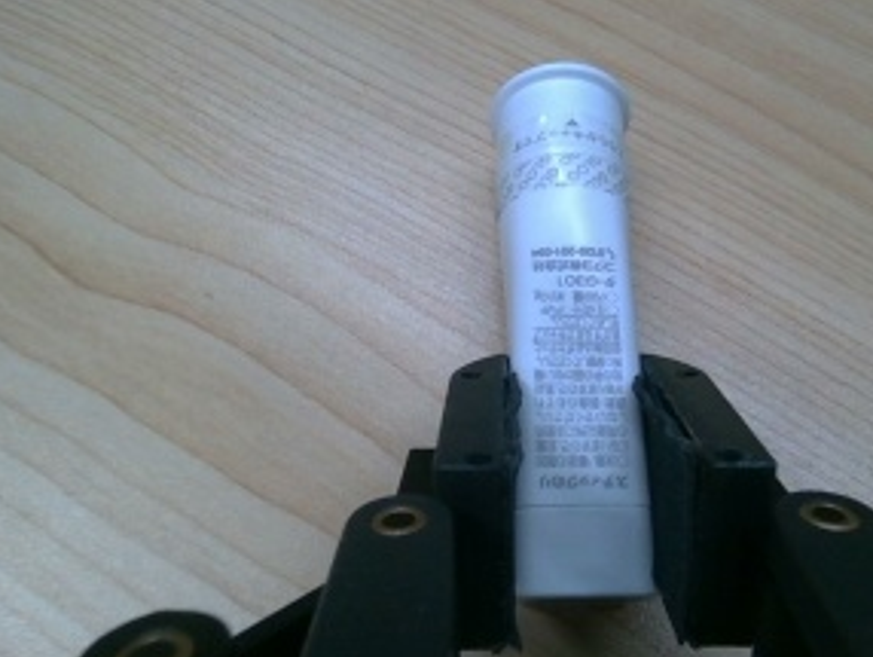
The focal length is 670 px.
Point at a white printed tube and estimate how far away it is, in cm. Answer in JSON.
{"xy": [584, 545], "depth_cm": 7.8}
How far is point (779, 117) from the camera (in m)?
0.149
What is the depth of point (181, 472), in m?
0.109
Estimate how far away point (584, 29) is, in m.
0.158
